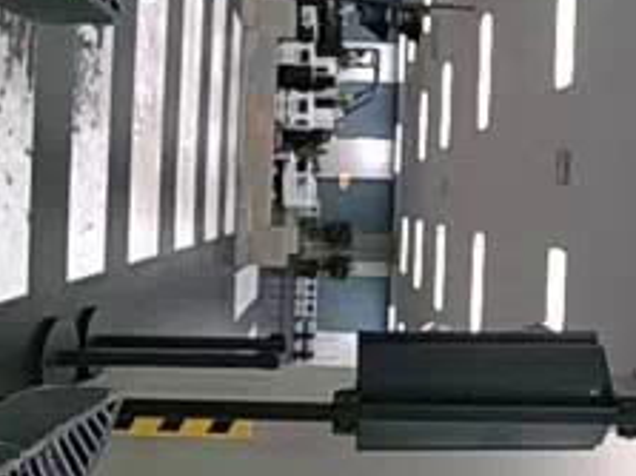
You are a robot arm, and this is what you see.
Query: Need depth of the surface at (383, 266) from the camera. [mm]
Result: 11980 mm
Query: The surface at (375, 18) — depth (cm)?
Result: 762.5 cm
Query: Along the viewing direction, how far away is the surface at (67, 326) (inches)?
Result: 98.1 in
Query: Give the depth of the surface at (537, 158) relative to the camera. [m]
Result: 4.631 m
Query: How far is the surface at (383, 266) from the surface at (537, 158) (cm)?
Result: 745.0 cm
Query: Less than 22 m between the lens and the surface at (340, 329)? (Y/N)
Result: Y
